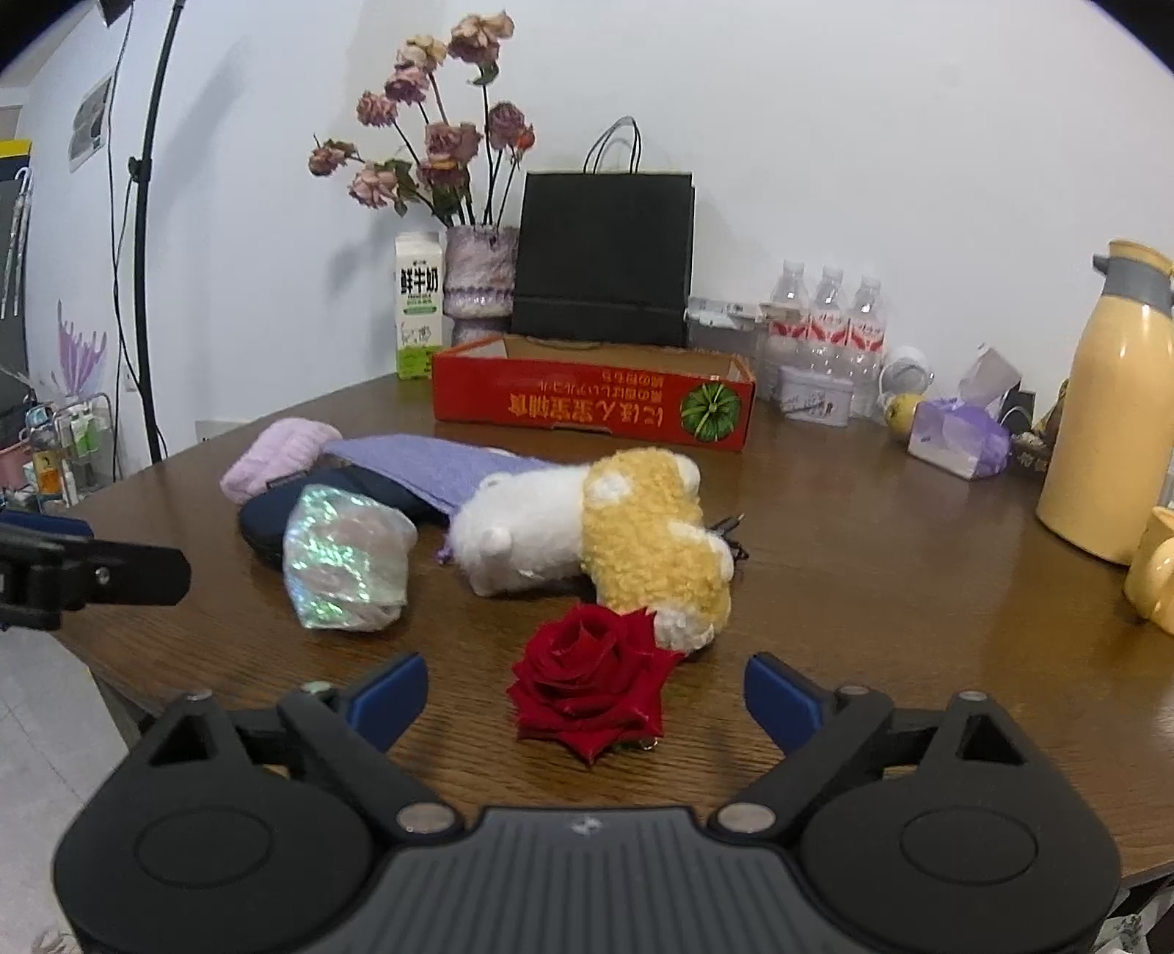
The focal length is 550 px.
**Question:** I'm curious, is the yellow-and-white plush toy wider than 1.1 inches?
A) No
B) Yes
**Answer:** B

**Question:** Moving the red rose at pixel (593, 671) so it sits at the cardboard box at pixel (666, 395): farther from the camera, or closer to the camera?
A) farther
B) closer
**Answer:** A

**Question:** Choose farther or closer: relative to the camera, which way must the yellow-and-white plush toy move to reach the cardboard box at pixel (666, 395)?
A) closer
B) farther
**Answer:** B

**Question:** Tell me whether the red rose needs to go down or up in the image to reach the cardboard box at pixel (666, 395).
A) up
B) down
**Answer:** A

